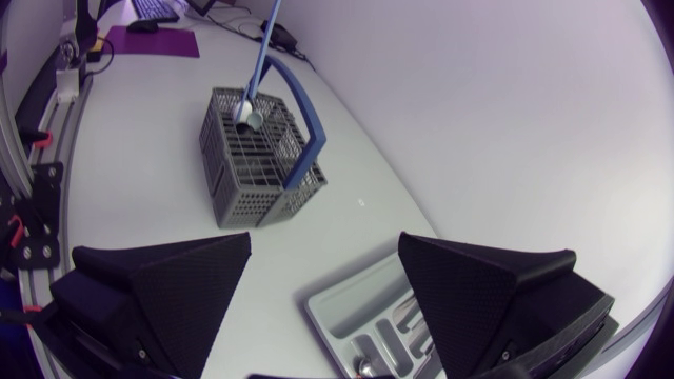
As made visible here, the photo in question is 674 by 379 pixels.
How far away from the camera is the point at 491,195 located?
596 millimetres

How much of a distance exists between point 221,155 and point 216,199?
0.073 metres

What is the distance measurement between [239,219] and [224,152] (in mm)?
102

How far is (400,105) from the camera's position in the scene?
78.3 centimetres

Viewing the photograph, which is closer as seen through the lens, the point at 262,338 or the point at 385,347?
the point at 262,338

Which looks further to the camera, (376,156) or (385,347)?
(376,156)

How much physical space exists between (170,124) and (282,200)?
0.988 ft

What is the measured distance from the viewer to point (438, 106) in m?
0.689

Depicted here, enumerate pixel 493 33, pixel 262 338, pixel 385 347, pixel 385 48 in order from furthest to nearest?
1. pixel 385 48
2. pixel 493 33
3. pixel 385 347
4. pixel 262 338

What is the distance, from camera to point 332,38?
956 mm

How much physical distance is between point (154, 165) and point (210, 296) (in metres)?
0.377

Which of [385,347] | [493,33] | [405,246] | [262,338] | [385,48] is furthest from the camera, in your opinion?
[385,48]

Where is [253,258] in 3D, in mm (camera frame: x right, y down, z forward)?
(-115, 126, 345)

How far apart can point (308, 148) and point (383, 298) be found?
344mm

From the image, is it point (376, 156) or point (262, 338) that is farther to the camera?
point (376, 156)

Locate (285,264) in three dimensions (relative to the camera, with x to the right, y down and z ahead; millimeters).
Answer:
(-68, 143, 370)

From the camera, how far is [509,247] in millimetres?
553

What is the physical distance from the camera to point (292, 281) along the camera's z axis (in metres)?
0.356

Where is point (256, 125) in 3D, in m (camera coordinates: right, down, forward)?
(-0.108, -0.078, 0.347)

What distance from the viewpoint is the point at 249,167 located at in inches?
11.84

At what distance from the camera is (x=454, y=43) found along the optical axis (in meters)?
0.610

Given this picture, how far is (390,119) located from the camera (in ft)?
2.682

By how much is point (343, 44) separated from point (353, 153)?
0.531m
